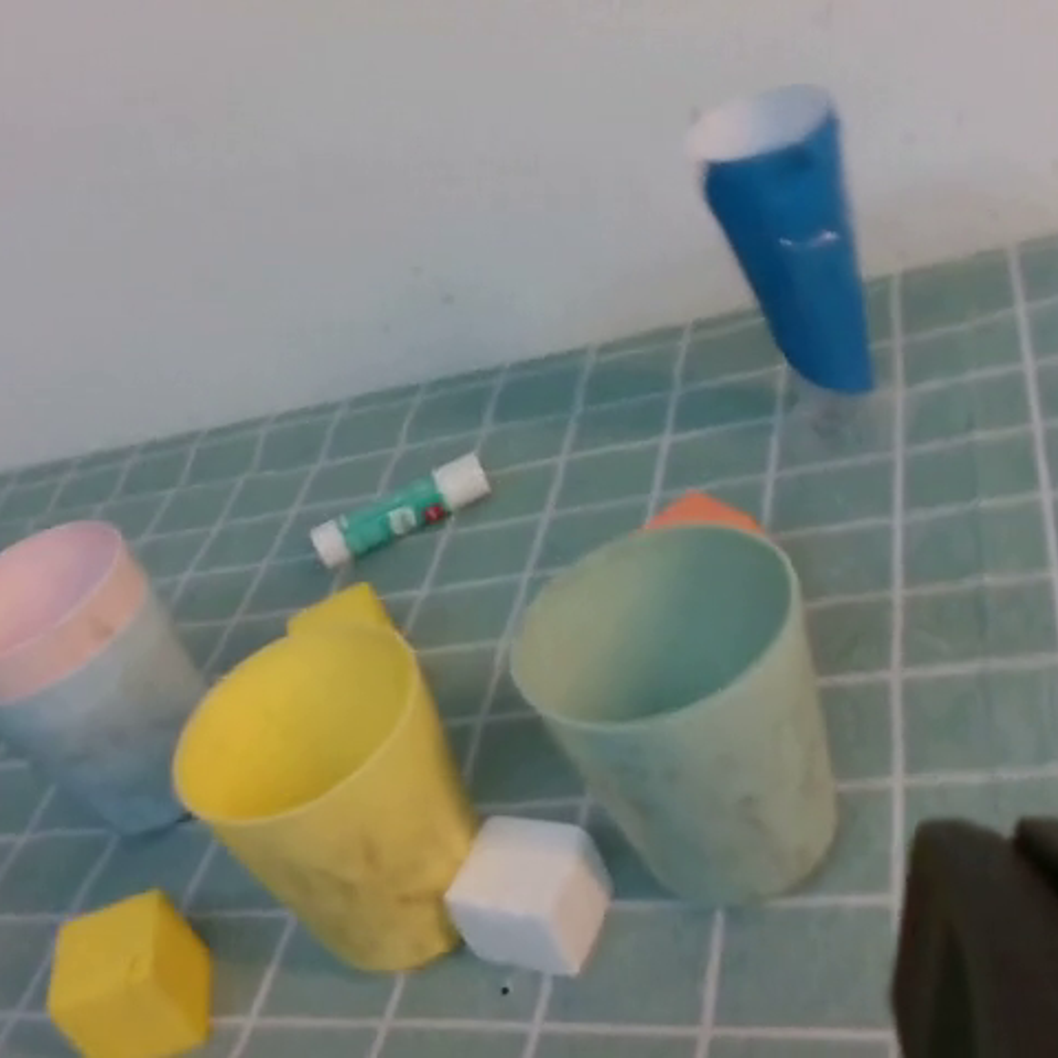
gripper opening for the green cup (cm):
6.9
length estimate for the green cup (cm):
10.5
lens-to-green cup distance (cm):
39.8
